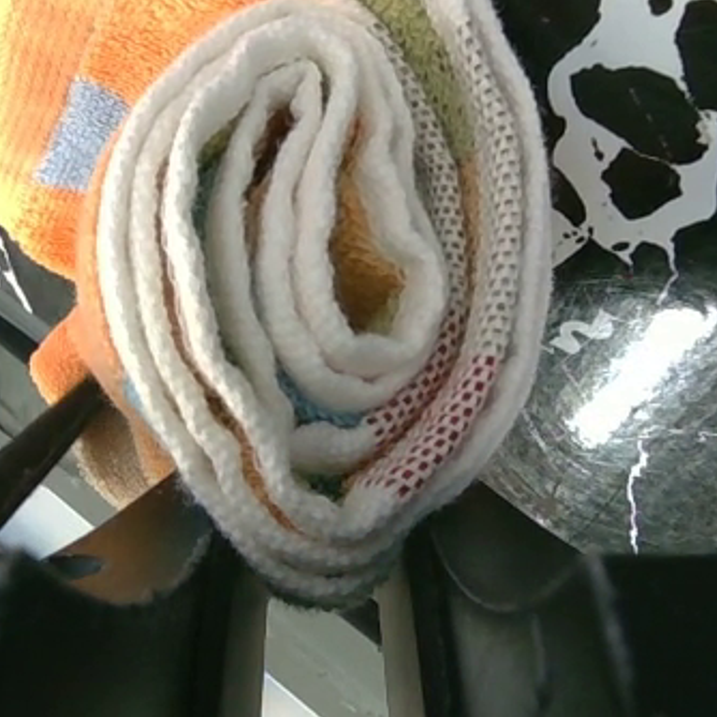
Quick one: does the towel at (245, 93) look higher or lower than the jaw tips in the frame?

Higher.

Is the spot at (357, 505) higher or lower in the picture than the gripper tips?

Lower.

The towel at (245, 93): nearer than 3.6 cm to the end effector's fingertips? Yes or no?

No.

